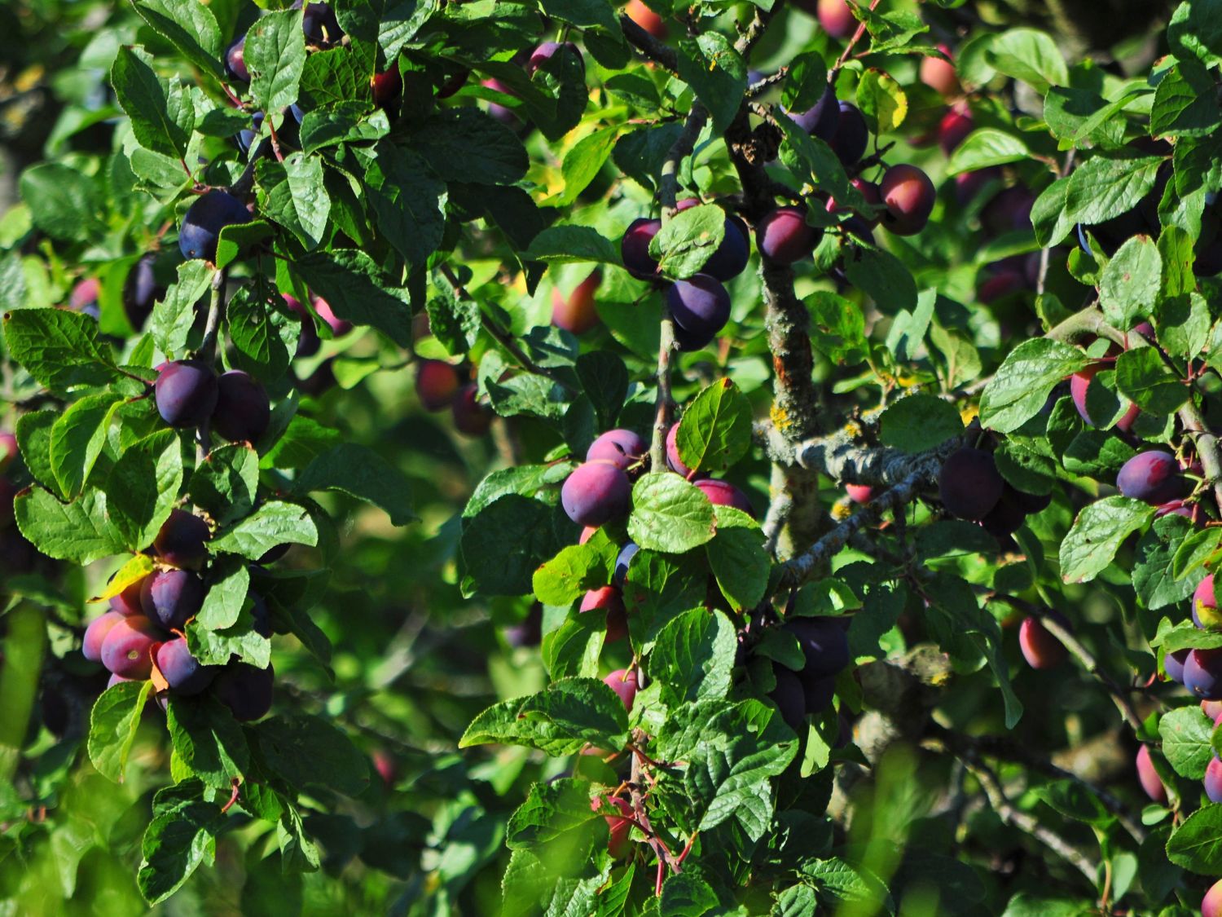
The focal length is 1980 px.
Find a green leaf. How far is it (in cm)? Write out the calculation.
Location: (555, 719)
Edges: (467, 729), (625, 711)
Apparent size = √((625 − 467)² + (729 − 711)²) = 159 px
Physical size ≈ 5.4 cm
Distance from the camera = focal length × physical size / apparent size = 1980 × 5.4 / 159 = 67.2 cm
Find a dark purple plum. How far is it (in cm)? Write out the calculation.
Location: (698, 310)
Edges: (693, 349), (701, 274)
Apparent size = √((701 − 693)² + (349 − 274)²) = 75 px
Physical size ≈ 2.9 cm
Distance from the camera = focal length × physical size / apparent size = 1980 × 2.9 / 75 = 76.6 cm
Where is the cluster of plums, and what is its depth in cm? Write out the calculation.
Location: (164, 625)
Edges: (154, 540), (237, 718)
Apparent size = √((237 − 154)² + (718 − 540)²) = 196 px
Physical size ≈ 7.3 cm
Distance from the camera = focal length × physical size / apparent size = 1980 × 7.3 / 196 = 73.7 cm
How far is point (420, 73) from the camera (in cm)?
79.3
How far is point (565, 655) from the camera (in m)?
0.74
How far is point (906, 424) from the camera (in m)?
0.79
